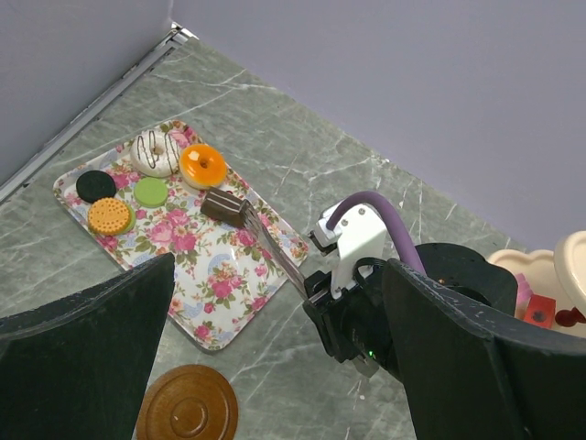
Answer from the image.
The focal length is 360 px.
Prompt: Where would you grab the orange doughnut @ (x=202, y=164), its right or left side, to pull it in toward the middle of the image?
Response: Right

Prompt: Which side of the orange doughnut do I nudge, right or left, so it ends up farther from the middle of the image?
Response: Right

